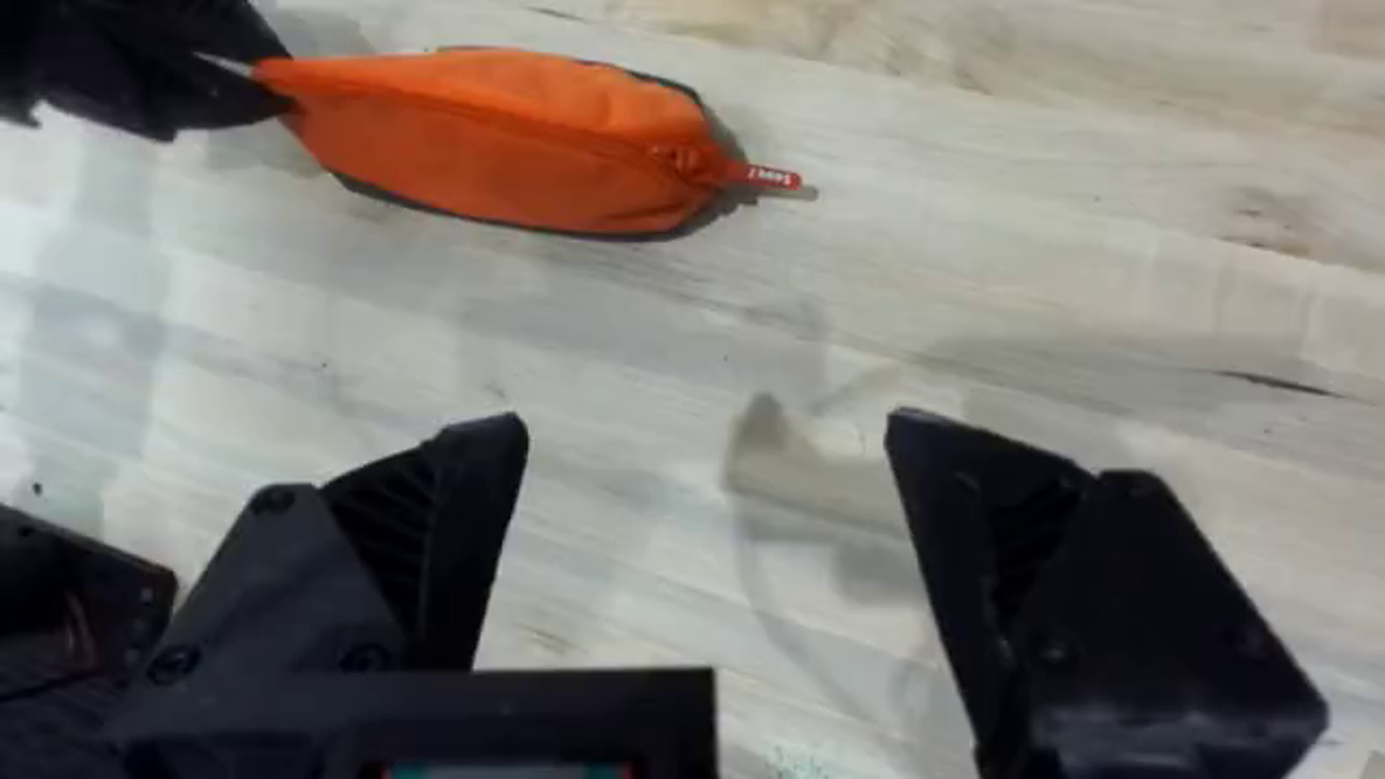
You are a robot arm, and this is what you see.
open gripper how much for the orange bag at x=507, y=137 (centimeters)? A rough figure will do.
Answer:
Probably around 8 cm.
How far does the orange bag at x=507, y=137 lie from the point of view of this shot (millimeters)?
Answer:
The orange bag at x=507, y=137 sits about 350 mm away.
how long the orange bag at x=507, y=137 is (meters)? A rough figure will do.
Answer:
It measures roughly 0.25 m.
